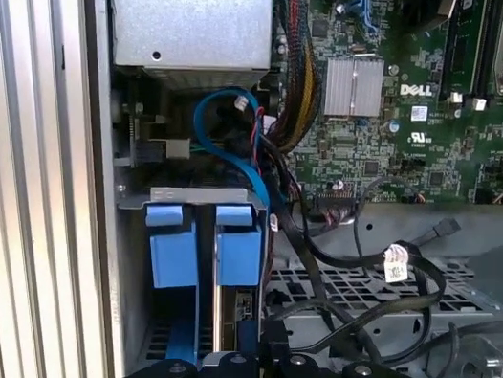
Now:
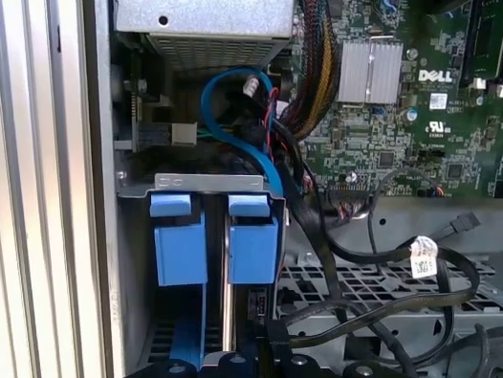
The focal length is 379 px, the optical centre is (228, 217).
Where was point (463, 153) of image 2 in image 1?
[444, 162]
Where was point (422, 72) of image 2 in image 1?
[403, 86]
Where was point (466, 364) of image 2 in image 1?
[442, 359]
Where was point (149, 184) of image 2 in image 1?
[146, 195]
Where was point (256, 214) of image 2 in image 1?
[241, 224]
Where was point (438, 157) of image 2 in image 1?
[420, 166]
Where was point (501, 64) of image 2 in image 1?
[476, 80]
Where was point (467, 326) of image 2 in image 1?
[443, 325]
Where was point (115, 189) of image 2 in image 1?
[114, 201]
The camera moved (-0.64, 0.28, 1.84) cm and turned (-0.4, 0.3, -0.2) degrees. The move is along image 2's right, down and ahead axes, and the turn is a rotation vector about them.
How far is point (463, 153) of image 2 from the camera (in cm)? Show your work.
Match in image 1: (444, 162)
Lens distortion: small
With the camera's turn undone = (444, 162) rotated by (0.4, -0.3, 0.2) degrees = (442, 160)
Parallax in x = 442 - 463 = -21 px
Pixels from centre = 442 - 228 = 214 px
Depth = (focal length * move right - pixels from centre * move ahead) / parallax = (379 * (-0.64) - 214 * 1.84) / (-21) = (-242.56 - 393.76) / (-21) = -636.32 / (-21) = 30.3 cm
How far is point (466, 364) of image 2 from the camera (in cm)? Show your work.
Match in image 1: (442, 359)
Lens distortion: small
With the camera's turn undone = (442, 359) rotated by (0.4, -0.3, 0.2) degrees = (438, 356)
Parallax in x = 438 - 466 = -28 px
Pixels from centre = 438 - 228 = 210 px
Depth = (focal length * move right - pixels from centre * move ahead) / parallax = (379 * (-0.64) - 210 * 1.84) / (-28) = (-242.56 - 386.4) / (-28) = -628.96 / (-28) = 22.5 cm
